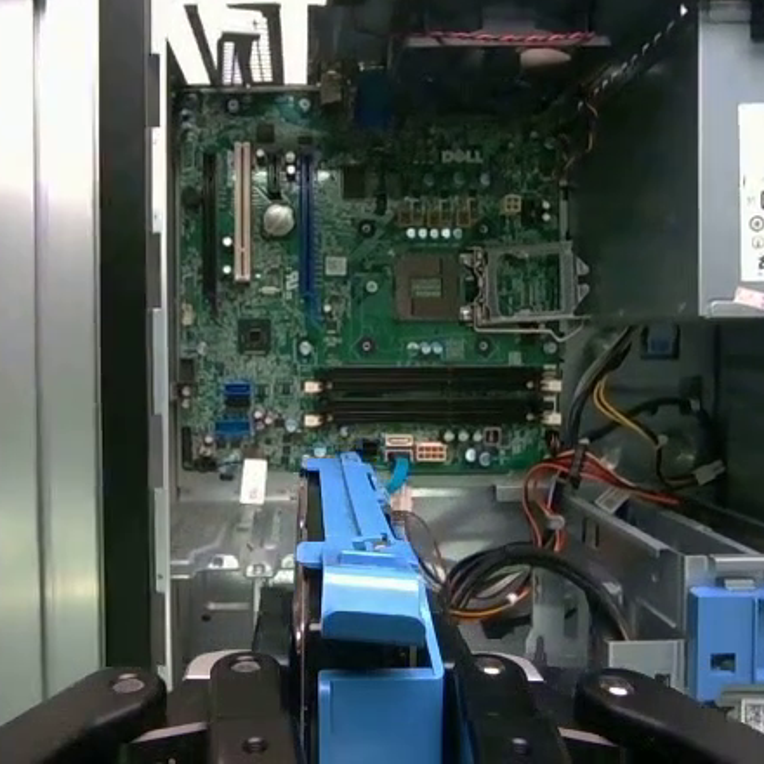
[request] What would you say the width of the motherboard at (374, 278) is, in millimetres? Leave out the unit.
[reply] 247
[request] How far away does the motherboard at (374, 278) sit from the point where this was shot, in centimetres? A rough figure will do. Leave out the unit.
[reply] 44
